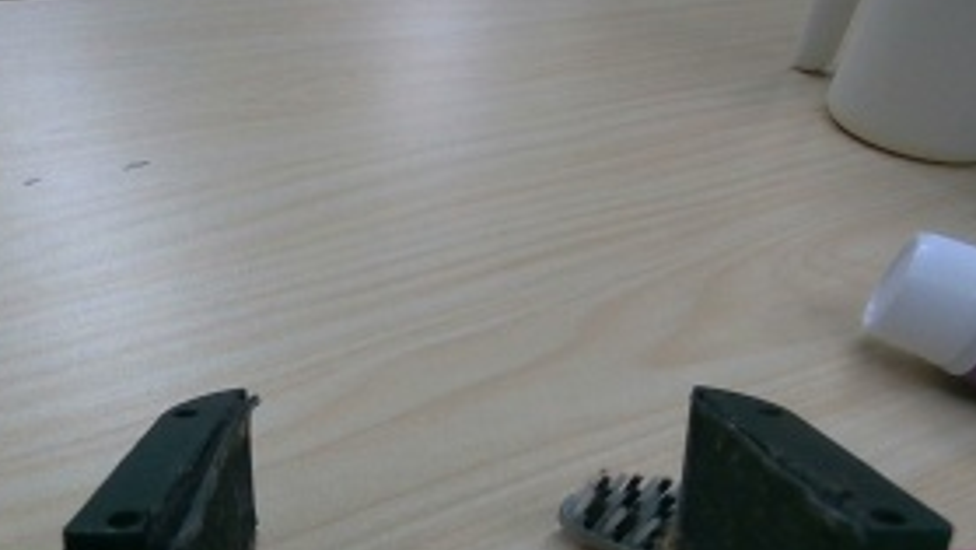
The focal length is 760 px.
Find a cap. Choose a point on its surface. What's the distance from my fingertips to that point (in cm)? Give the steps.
Where the fingertips would meet: at (473, 435), depth ≈ 11.4 cm
Cap: at (946, 282), depth ≈ 17.0 cm
Ahead = object depth - fingertip depth = 17.0 - 11.4 = 5.6 cm
Right of the fingertips ≈ 11.1 cm
Down from the fingertips ≈ -3.1 cm
Distance = sqrt(ahead^2 + right^2 + down^2) = sqrt(5.6^2 + 11.1^2 + (-3.1)^2) = 12.8 cm
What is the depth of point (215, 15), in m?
0.37
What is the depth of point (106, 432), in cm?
16.3
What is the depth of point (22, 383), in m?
0.17
